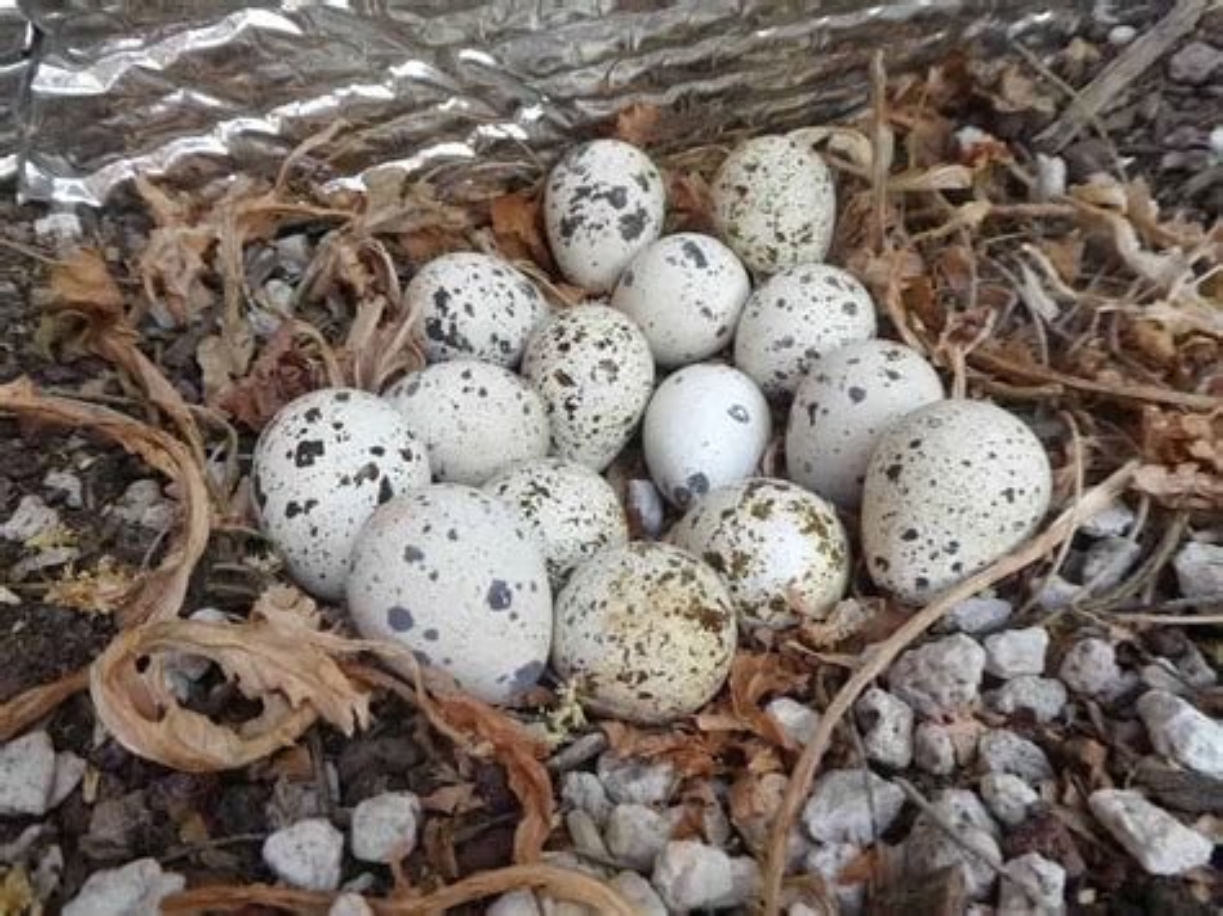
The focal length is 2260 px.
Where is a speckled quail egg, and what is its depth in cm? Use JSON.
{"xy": [455, 587], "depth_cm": 30.3}
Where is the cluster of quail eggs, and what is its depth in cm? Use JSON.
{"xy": [703, 408], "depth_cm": 34.4}
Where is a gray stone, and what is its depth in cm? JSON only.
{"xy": [1149, 832], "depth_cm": 29.0}
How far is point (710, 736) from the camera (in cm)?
31.3
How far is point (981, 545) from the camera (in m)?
0.32
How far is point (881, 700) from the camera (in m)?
0.31
